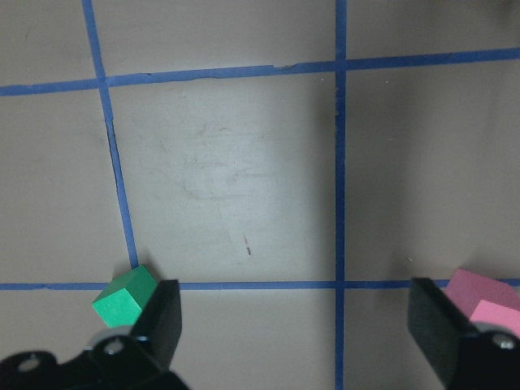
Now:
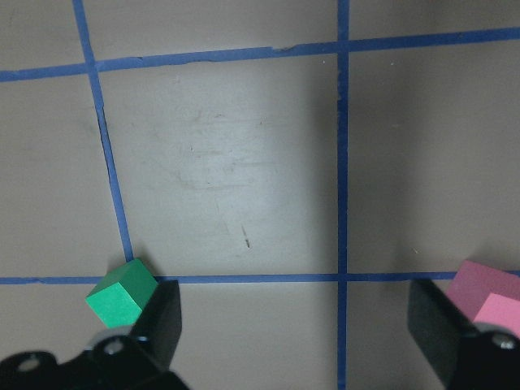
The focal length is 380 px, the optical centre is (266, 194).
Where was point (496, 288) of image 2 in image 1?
[487, 296]
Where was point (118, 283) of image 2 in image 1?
[123, 289]
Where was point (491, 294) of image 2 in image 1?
[481, 301]
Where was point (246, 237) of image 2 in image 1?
[247, 245]
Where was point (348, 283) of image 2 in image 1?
[346, 290]
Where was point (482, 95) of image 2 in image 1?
[472, 112]
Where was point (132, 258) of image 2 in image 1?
[137, 265]
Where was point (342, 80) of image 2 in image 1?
[340, 97]
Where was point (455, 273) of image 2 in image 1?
[448, 281]
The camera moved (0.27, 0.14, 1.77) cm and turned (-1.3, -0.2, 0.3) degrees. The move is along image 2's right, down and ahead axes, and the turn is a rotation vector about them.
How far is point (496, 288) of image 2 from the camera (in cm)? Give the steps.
Match in image 1: (487, 296)
Lens distortion: small
With the camera's turn undone = (487, 296) rotated by (1.3, 0.2, -0.3) degrees = (488, 286)
Parallax in x = 488 − 496 = -8 px, too small to triangulate
Depth by eye ≈ 35.3 cm
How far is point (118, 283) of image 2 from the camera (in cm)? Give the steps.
Match in image 1: (123, 289)
Lens distortion: small
With the camera's turn undone = (123, 289) rotated by (1.3, 0.2, -0.3) degrees = (126, 281)
Parallax in x = 126 − 118 = 8 px, too small to triangulate
Depth by eye ≈ 38.5 cm
